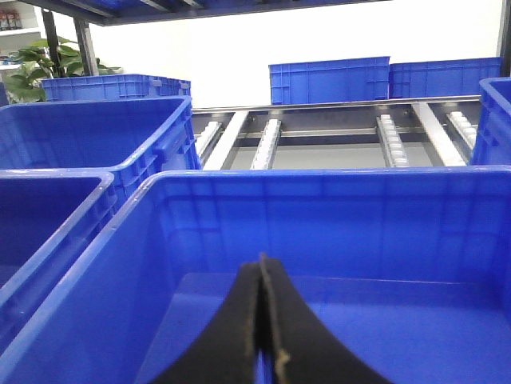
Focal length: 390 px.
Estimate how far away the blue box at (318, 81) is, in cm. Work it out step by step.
Actual size ≈ 42.4 cm
Opposite edges: (270, 85), (388, 77)
Size in the image = √((388 − 270)² + (85 − 77)²) = 118 px
Depth = focal length × actual size / size in the image = 390 × 42.4 / 118 = 140.1 cm
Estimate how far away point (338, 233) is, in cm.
48.7
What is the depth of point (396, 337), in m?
0.440
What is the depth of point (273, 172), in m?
0.467
